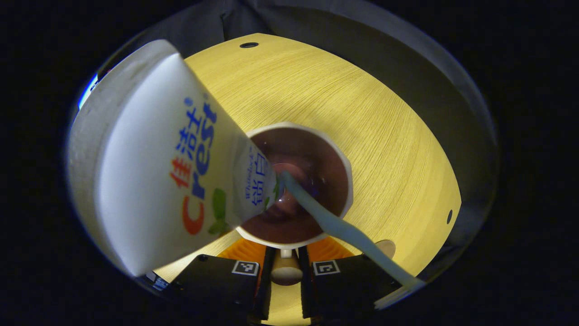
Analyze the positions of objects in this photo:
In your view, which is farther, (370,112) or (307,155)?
(370,112)

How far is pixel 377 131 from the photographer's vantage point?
18.9 cm

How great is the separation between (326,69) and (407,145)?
0.222 m

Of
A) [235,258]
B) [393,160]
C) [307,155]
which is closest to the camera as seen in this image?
[235,258]

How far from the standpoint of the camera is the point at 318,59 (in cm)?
22.5

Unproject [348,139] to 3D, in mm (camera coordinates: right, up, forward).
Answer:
(83, 43, 181)

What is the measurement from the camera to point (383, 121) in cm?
19.6

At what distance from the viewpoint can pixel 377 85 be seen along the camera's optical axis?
223mm

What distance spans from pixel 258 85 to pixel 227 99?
55mm

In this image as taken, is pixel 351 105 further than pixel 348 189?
Yes

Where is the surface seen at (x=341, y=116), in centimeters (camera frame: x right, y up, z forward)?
(7.8, 8.4, 18.9)

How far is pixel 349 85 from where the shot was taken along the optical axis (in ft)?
0.689

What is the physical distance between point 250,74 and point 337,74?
16.5 centimetres

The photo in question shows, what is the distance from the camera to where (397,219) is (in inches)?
6.26

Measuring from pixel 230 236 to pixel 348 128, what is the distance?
0.223 m

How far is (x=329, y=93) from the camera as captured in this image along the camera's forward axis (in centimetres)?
19.8

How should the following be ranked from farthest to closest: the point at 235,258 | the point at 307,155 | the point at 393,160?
the point at 393,160 → the point at 307,155 → the point at 235,258

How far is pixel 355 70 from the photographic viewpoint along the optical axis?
0.228 meters

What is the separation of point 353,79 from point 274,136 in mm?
256

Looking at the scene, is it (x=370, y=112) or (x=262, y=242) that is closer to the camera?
(x=262, y=242)

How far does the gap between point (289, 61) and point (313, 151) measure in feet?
0.816

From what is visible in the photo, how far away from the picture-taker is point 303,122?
0.182m

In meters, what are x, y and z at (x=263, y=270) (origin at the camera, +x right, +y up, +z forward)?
(-0.013, -0.065, 0.060)
